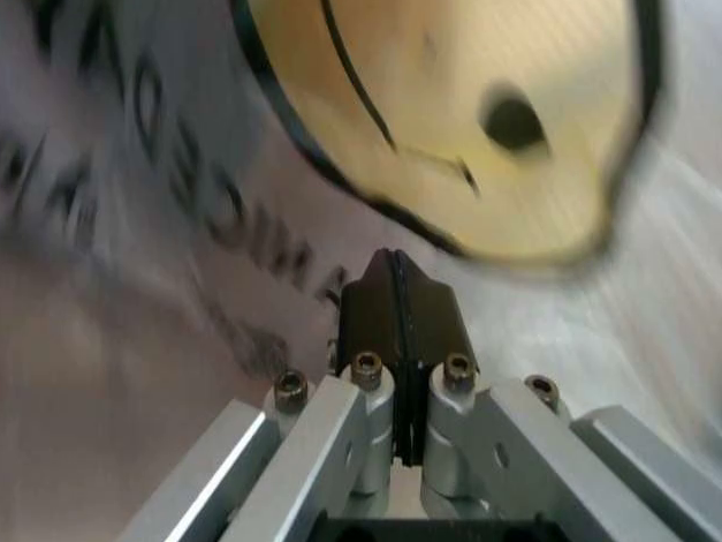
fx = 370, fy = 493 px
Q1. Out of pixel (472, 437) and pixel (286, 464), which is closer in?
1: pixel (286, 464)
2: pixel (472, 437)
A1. 1: pixel (286, 464)

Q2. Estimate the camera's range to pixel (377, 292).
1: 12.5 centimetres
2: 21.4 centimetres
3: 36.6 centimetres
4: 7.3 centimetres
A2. 1: 12.5 centimetres

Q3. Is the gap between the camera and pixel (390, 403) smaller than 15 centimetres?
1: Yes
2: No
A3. 1: Yes

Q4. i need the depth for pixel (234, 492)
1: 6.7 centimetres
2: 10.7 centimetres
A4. 1: 6.7 centimetres

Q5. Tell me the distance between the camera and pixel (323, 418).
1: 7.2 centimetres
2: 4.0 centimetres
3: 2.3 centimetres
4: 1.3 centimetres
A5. 1: 7.2 centimetres

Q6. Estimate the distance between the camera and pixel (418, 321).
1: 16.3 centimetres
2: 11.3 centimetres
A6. 2: 11.3 centimetres

